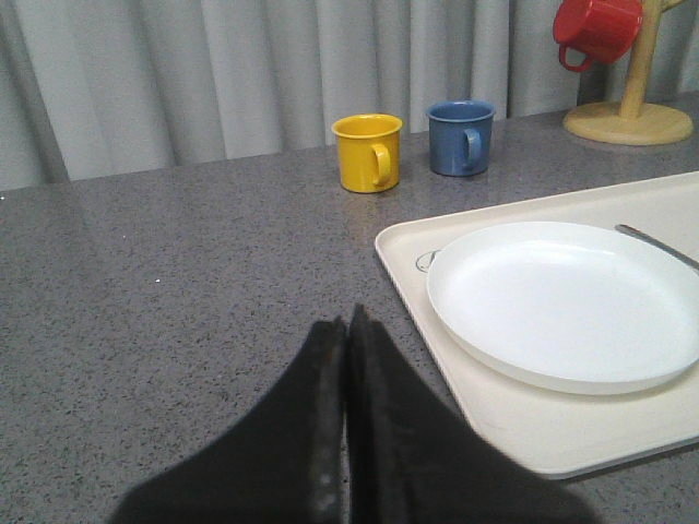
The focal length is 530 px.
1. Where the white plate @ (573, 308) currently is, that's where the tray @ (561, 436) should go; what's the move in the camera's left/right, up/down and forward/back directions?
2 in to the right / 2 in up / 4 in forward.
2. Horizontally, relative to the tray @ (561, 436), is the yellow mug left or right in the picture?
Left.
3. Would the robot find the yellow mug too wide for its fingers, which open to 2 in? (Y/N)
Y.
4. I need the image direction: is the white plate @ (573, 308) up or down from the yellow mug in this shot?
Down.
5. Judging by depth from the camera, is the yellow mug closer or farther than the tray @ (561, 436)?
Farther.
